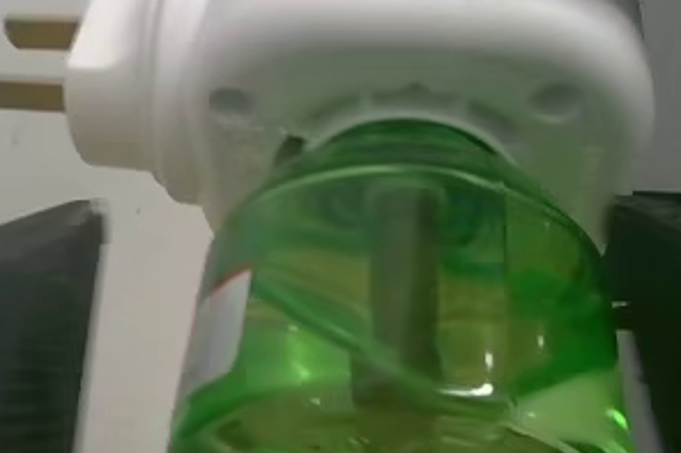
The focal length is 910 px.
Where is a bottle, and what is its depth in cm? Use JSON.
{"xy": [403, 405], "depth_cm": 7.8}
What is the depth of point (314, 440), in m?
0.08
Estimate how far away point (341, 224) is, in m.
0.09
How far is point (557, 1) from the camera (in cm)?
8.9
